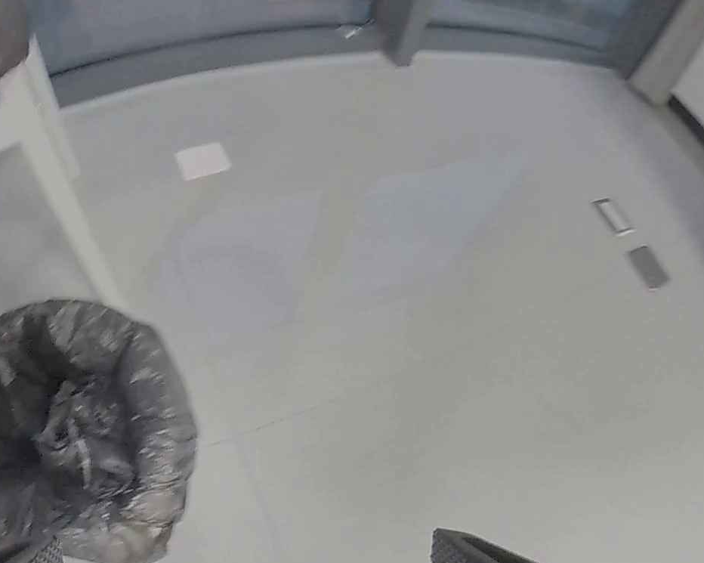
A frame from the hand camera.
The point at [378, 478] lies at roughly 52.7 centimeters from the camera.
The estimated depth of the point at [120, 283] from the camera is 57.8 centimeters.
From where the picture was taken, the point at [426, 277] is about 74.4 centimeters away.
